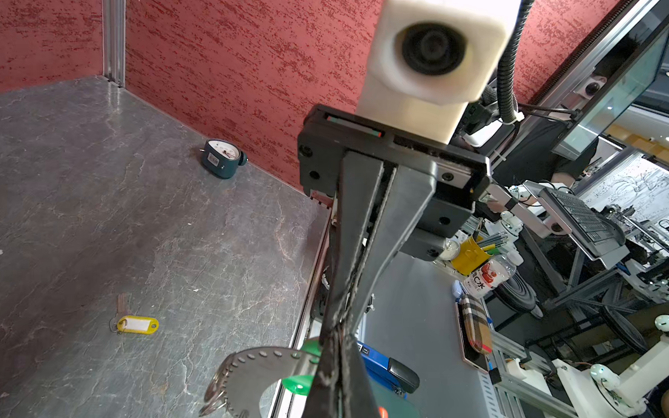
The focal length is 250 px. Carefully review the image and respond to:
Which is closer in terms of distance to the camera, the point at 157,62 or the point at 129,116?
the point at 129,116

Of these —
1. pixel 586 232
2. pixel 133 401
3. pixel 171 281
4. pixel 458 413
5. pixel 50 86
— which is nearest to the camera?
pixel 133 401

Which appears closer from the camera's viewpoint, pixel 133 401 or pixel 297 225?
pixel 133 401

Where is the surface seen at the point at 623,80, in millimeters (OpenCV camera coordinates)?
(512, -212, 434)

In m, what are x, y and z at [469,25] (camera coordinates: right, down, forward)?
(0.034, -0.044, 0.063)

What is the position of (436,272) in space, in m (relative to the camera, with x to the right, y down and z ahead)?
(0.338, 0.195, 0.840)

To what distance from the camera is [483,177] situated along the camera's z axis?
5.09 inches

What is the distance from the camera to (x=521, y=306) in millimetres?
1308

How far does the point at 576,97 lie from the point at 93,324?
0.980m

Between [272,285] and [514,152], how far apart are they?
27.18 inches

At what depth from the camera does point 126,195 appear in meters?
0.500

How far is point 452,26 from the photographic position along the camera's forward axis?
6.5 cm

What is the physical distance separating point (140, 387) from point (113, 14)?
0.802 m

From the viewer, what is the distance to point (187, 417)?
34.0cm

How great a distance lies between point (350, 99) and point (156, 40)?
54.2cm

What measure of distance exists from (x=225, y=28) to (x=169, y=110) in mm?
311

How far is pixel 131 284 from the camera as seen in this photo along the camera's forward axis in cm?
40.8

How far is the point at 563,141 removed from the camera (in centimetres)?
48.3

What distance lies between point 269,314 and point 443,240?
1.339ft

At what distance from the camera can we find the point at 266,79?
0.690m

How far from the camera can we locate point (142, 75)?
2.444 ft

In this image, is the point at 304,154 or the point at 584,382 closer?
the point at 304,154

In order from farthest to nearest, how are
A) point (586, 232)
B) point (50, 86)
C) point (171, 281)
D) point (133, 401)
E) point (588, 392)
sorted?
point (588, 392), point (50, 86), point (586, 232), point (171, 281), point (133, 401)
